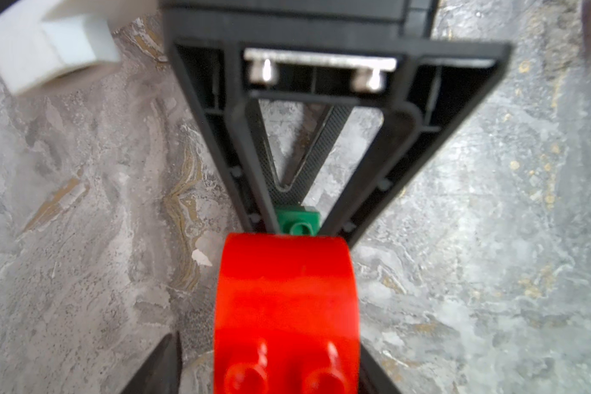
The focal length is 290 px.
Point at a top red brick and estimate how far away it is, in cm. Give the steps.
Position in the image: (283, 317)
Edge pixels: (213, 332), (359, 333)
Size in pixels = √((359 - 213)² + (333 - 332)²) = 146 px
True size ≈ 3.5 cm
Distance from the camera = focal length · true size / size in pixels = 290 · 3.5 / 146 = 7.0 cm
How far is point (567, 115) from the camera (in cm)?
14.1
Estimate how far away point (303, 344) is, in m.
0.07
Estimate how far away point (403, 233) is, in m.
0.15
